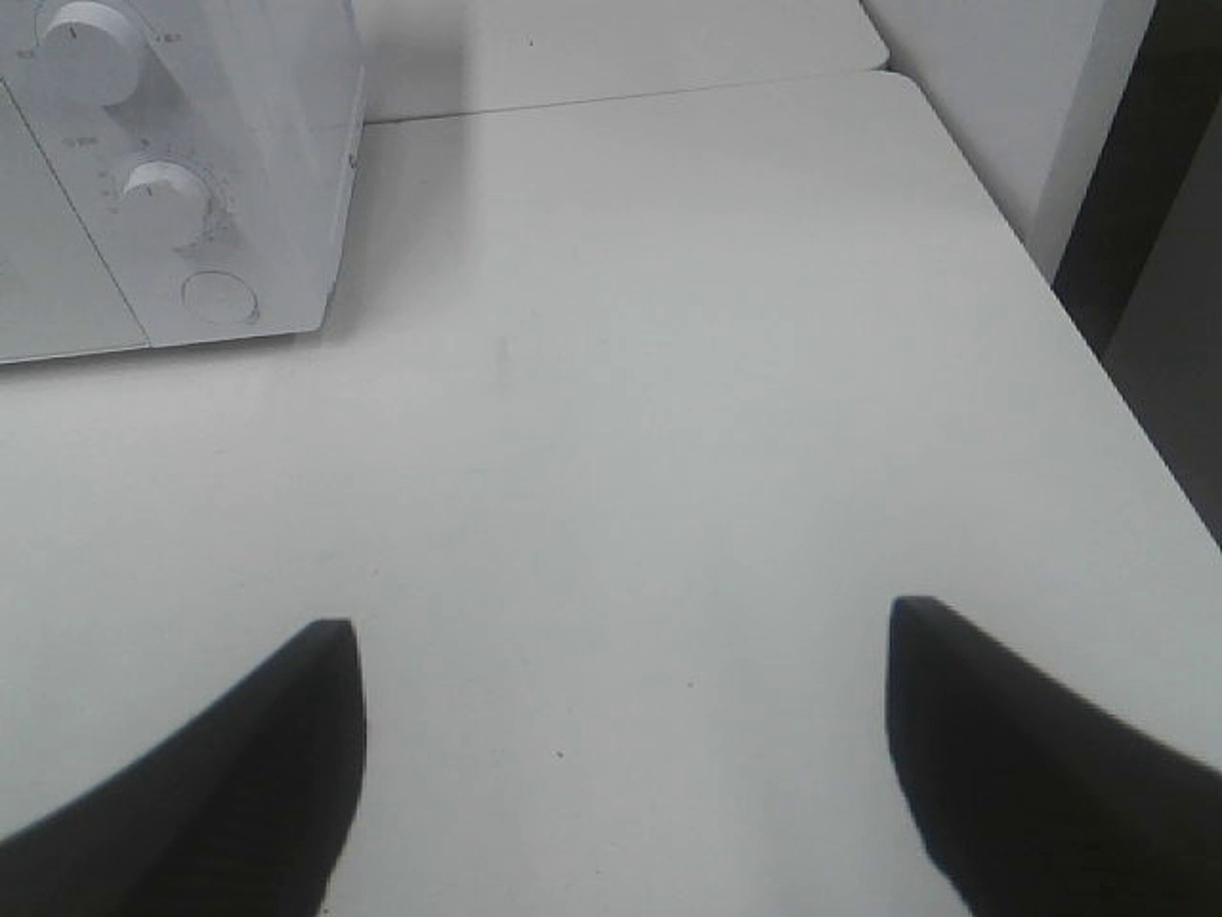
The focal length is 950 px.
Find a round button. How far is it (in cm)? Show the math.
Pixel: (167, 199)
Edge pixels: (166, 163), (166, 245)
Apparent size = 245 − 163 = 82 px
Physical size ≈ 3.8 cm
Distance = focal length × physical size / apparent size = 950 × 3.8 / 82 = 44.0 cm
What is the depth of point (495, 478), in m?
0.47
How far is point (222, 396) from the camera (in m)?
0.52
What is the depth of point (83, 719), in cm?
39.8
